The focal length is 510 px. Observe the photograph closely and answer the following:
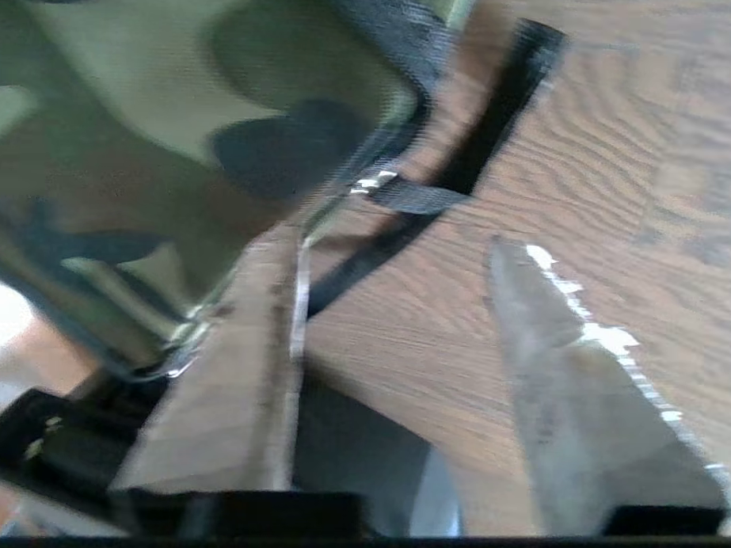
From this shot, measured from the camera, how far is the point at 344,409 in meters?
0.562

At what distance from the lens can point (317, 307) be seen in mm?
473

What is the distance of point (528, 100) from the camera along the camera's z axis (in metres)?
0.283

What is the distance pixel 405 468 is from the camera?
553mm

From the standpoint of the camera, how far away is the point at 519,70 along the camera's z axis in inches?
10.74

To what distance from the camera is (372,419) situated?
1.850 ft

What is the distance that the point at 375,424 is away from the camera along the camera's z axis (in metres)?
0.563
